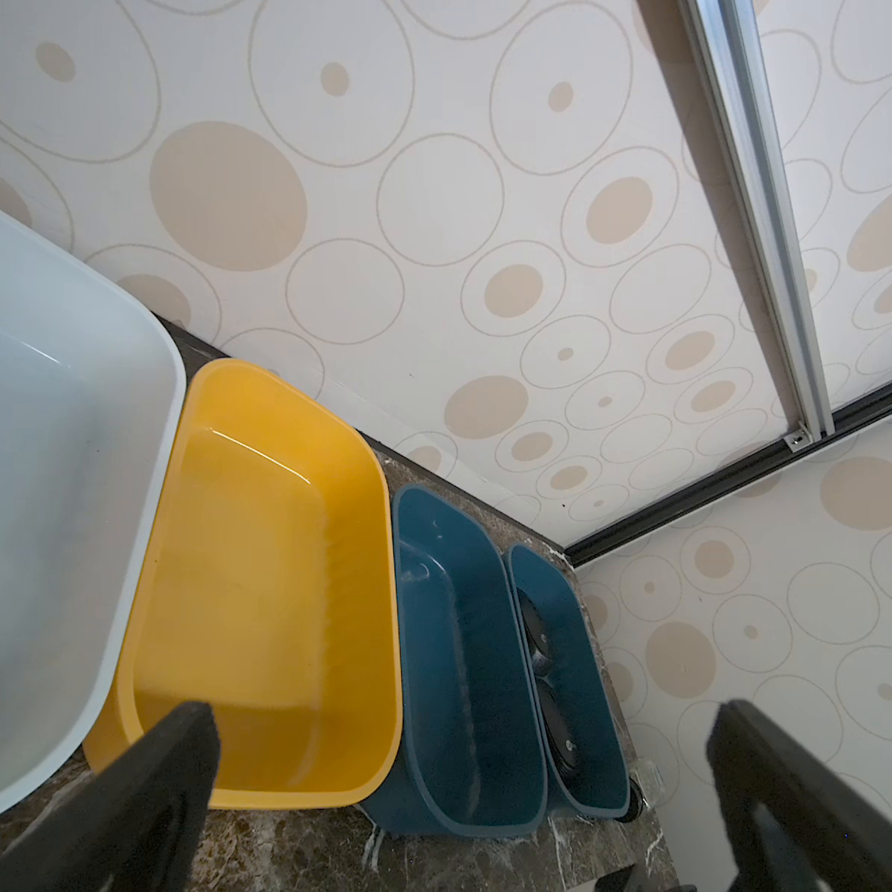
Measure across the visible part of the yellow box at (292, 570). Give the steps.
Physical size: about 24.8 cm
Edges: (222, 808), (337, 418)
Apparent size = sqrt((337 - 222)^2 + (808 - 418)^2) = 407 px
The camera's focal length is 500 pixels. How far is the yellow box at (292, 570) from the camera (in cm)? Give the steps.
Depth = focal length * physical size / apparent size = 500 * 24.8 / 407 = 30.5 cm
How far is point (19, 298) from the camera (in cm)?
26.9
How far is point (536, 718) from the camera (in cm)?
42.4
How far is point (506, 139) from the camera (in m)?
0.38
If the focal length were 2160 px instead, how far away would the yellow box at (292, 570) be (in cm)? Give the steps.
Depth = focal length * physical size / apparent size = 2160 * 24.8 / 407 = 131.6 cm
